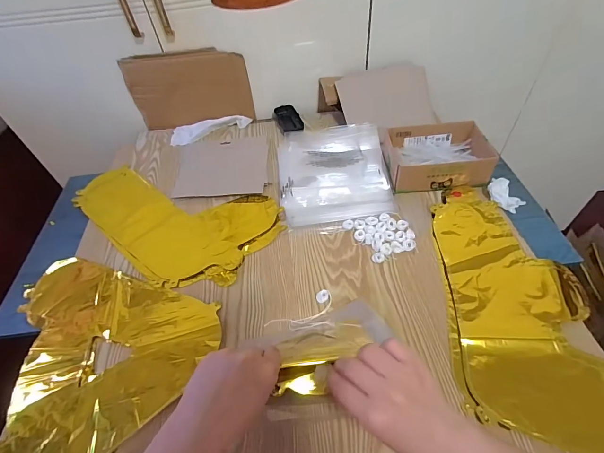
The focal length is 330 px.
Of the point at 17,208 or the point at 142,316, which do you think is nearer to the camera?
the point at 142,316

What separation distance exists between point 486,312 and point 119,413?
1.739 feet

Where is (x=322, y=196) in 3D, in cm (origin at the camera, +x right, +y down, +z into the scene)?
(4.1, -6.0, 64.9)

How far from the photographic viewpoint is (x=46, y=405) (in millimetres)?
441

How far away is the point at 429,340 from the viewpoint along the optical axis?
46.8cm

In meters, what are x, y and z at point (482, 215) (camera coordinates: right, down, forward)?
(0.325, -0.020, 0.592)

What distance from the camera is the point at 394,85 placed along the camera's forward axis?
32.07 inches

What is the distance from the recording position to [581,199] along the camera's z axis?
51.18 inches

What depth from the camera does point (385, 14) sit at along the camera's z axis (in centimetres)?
73.3

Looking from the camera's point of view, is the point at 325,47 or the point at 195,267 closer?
the point at 195,267

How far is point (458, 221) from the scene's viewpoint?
0.591m

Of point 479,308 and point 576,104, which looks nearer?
point 479,308

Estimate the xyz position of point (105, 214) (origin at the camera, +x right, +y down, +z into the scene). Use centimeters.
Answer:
(-40.3, -2.5, 67.3)

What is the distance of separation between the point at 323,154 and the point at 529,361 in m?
0.517

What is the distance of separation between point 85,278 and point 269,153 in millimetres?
441

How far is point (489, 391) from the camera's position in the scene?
1.371ft

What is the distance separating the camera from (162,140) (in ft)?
2.724

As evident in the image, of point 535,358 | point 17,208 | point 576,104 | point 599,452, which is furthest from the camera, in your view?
point 576,104

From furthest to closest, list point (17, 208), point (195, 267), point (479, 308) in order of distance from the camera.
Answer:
point (17, 208) > point (195, 267) > point (479, 308)

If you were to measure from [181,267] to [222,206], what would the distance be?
0.155 m

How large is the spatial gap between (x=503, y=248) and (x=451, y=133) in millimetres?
273

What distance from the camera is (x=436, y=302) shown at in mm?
505

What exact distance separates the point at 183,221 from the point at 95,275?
6.96 inches
